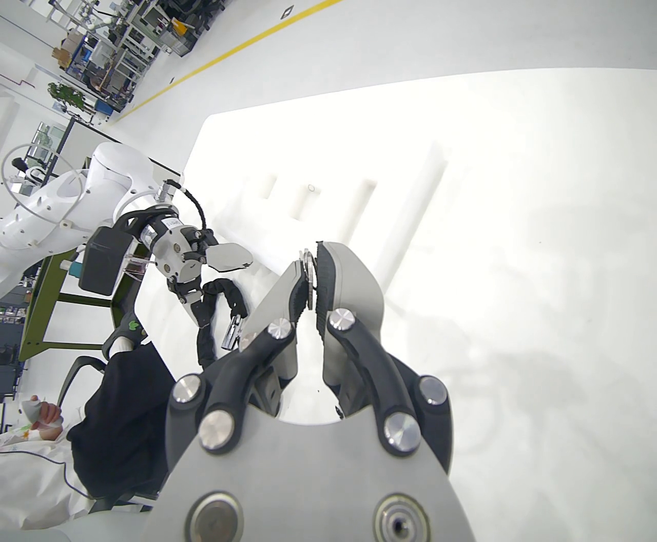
Which one is closer up, the spot at (239, 227) or the spot at (547, 290)?
Answer:
the spot at (547, 290)
how far the spot at (382, 12) from the spot at (186, 34)
Answer:
417.4 cm
Which one's nearer, the spot at (481, 15) or the spot at (104, 128)?
Answer:
the spot at (481, 15)
Which one is deeper in the image, the spot at (499, 242) or the spot at (382, 12)?
Answer:
the spot at (382, 12)
How far away does the spot at (186, 34) sit from the point where this was shot?
Answer:
369.1 cm
Give an estimate of the distance between the spot at (239, 227) and the spot at (104, 128).
Answer:
774.5 cm
